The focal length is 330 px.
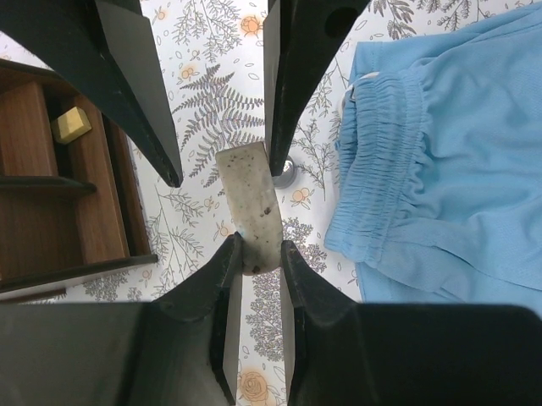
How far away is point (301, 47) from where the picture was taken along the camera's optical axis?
0.086m

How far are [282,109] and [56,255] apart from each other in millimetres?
263

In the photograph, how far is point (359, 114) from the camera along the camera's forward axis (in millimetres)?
244

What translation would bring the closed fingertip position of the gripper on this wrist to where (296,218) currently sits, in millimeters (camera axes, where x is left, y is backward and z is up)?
(-32, -160, 6)

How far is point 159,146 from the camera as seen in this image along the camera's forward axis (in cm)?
11.9

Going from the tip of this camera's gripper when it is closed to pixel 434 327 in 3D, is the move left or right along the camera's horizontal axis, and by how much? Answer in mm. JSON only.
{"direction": "right", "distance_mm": 18}

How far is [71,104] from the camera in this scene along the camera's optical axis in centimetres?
32.8

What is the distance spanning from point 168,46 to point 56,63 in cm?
31.5

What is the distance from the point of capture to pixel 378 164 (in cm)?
24.7

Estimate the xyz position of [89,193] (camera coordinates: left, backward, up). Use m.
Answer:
(0.166, -0.313, 0.012)

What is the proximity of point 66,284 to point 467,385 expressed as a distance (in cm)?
35.8

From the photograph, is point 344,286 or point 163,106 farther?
point 344,286

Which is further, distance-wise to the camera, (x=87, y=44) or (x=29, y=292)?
(x=29, y=292)

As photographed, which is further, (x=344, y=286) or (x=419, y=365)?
(x=344, y=286)

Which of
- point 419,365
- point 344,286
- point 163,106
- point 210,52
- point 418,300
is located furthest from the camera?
point 210,52

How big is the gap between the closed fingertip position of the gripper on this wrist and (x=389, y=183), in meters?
0.146

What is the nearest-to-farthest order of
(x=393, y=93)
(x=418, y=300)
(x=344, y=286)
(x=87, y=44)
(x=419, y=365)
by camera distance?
(x=419, y=365)
(x=87, y=44)
(x=393, y=93)
(x=418, y=300)
(x=344, y=286)

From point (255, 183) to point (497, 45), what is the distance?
9.93 inches

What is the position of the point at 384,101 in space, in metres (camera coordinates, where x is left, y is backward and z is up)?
(-0.089, -0.244, 0.077)

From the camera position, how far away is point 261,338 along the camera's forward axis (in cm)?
30.8

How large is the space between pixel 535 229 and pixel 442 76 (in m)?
0.132

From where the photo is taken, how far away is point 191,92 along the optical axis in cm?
34.7

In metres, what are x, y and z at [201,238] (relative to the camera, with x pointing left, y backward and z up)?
(0.063, -0.331, -0.033)

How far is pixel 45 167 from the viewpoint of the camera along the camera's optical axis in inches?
10.92

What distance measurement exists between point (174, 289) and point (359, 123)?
19.9 centimetres

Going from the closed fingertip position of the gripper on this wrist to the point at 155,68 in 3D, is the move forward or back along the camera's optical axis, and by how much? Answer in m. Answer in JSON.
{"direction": "back", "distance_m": 0.029}

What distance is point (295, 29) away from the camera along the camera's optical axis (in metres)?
0.081
